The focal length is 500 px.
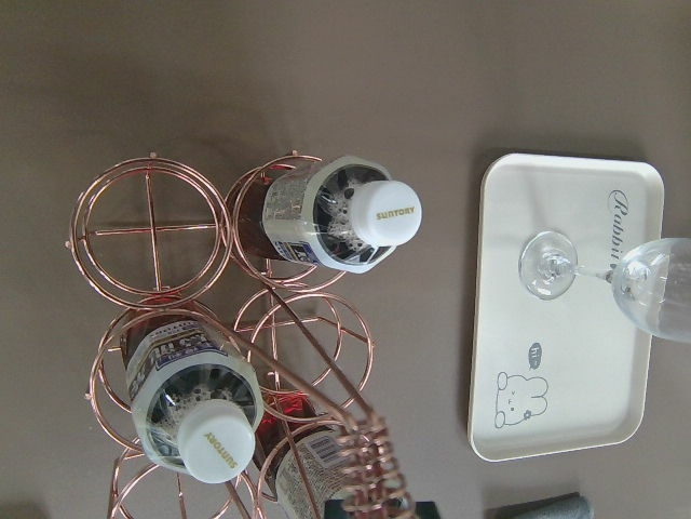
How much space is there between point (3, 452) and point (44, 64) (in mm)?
295

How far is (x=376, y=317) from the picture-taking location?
46.6cm

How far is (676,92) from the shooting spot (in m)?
0.54

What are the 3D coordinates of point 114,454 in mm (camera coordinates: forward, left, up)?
(410, 189, -157)

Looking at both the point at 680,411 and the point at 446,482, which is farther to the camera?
the point at 680,411

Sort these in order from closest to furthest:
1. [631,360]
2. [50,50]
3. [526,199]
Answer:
1. [50,50]
2. [526,199]
3. [631,360]

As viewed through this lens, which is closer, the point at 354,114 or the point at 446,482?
the point at 354,114

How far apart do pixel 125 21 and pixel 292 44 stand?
0.13 metres

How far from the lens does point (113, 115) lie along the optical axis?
1.257 feet

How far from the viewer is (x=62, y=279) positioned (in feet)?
1.26

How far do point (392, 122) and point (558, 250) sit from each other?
21.7 centimetres

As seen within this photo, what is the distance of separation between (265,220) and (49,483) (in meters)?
0.29

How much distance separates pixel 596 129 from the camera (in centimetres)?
51.6

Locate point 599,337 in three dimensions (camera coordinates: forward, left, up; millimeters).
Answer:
(546, -276, -82)

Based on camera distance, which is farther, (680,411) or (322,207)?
(680,411)

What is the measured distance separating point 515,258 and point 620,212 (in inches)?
5.36

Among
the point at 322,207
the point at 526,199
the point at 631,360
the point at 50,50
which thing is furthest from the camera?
the point at 631,360

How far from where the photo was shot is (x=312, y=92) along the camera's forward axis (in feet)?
1.40

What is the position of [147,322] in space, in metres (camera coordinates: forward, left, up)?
(0.344, 0.136, -0.041)

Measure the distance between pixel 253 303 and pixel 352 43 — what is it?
23.9 centimetres

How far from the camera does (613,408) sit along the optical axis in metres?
0.56

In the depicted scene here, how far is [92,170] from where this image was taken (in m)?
0.38

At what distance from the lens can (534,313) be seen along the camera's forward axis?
51.7 centimetres
